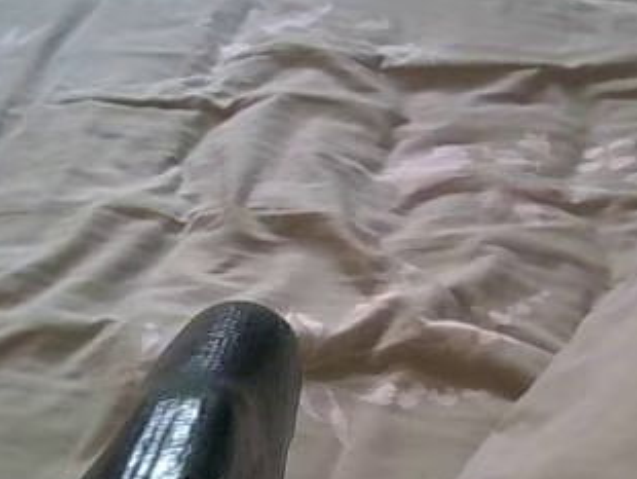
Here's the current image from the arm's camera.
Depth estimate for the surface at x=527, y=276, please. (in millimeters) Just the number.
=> 510
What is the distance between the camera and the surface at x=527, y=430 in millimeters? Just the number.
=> 361
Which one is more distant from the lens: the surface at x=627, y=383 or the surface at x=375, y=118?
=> surface at x=375, y=118
